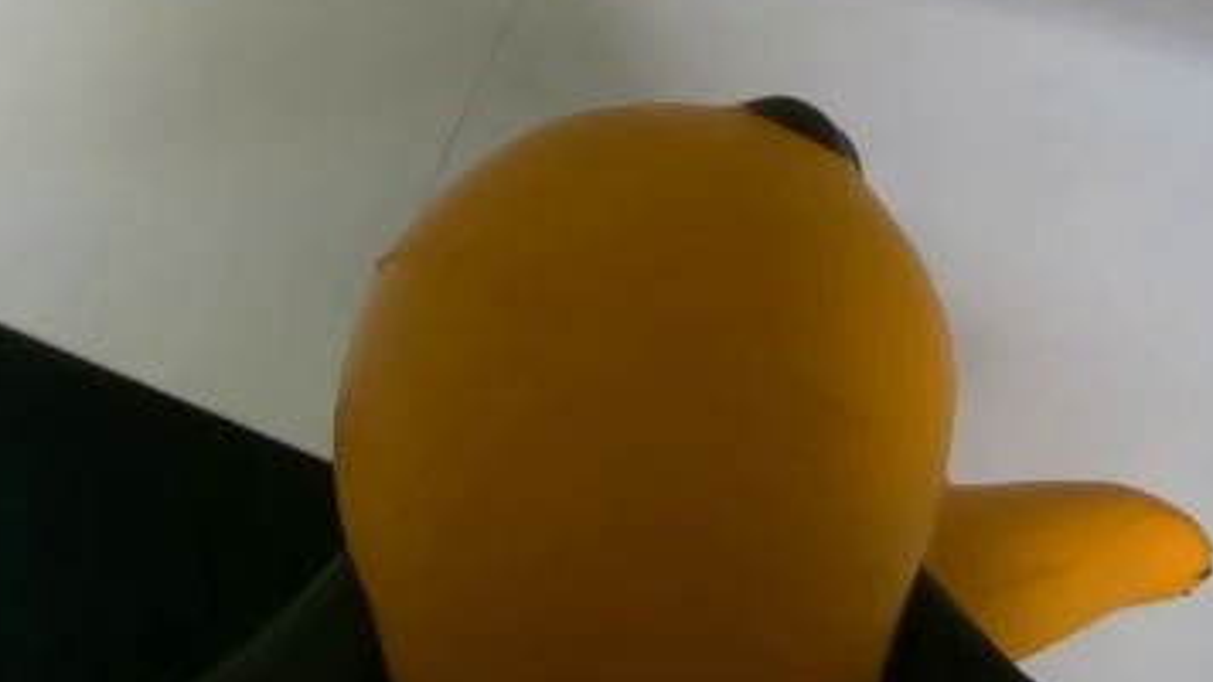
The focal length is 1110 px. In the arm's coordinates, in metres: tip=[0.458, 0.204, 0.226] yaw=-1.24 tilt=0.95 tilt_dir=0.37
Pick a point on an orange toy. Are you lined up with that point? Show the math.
Orange toy: pixel (652, 465)
Where the gripper would land if lowered vertically: (578, 596)
Gap right in the image ~ 0.008 m
Gap up in the image ~ 0.004 m
Image right, in the arm's axes = (cos(yaw), sin(yaw)) = (cos(-1.24), sin(-1.24)) = (0.325, -0.946)
Image up, in the arm's axes = (-sin(yaw), cos(yaw)) = (0.946, 0.325)
Move = gap right * image right + gap up * image up = 0.008 * (0.325, -0.946) + 0.004 * (0.946, 0.325) = (0.006, -0.006) m
Target = tip + move = (0.458, 0.204) + (0.006, -0.006) = (0.464, 0.198) m
Distance to move = sqrt(0.006**2 + (-0.006)**2) = 0.008 m
Lined up (within 0.02 m)? 0.008 < 0.02, so yes
